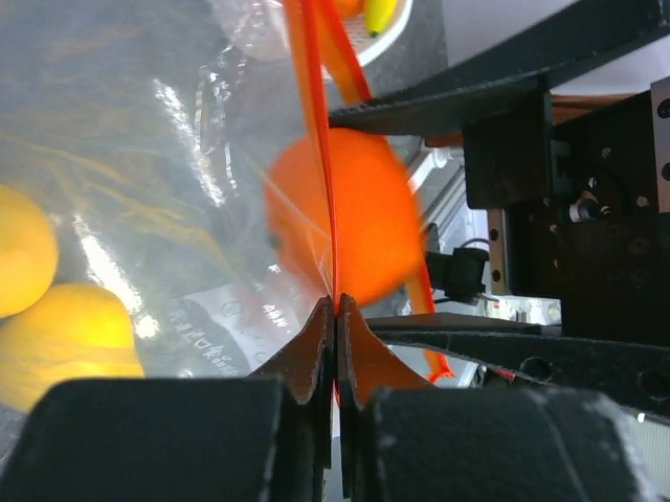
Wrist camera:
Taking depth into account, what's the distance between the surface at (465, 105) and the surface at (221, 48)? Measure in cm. 26.9 centimeters
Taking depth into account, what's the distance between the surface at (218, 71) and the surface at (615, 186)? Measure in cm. 31.5 centimeters
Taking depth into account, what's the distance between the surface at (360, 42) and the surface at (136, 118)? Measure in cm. 21.0 centimeters
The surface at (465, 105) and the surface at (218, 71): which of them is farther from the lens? The surface at (218, 71)
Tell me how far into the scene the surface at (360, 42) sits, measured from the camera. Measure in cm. 38.0 centimeters
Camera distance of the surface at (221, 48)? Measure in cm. 34.9 centimeters
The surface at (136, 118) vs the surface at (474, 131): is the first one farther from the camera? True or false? True
